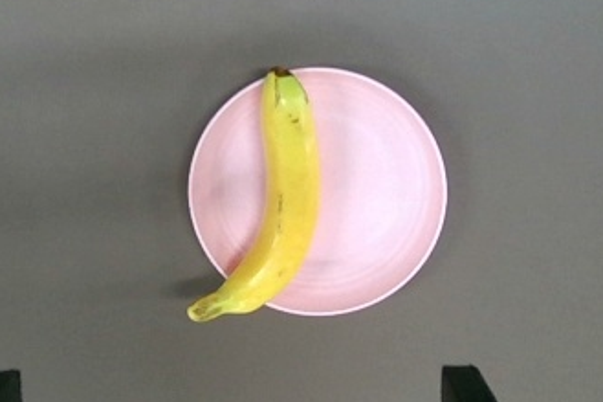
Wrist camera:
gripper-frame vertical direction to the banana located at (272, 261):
down
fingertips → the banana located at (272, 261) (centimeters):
36
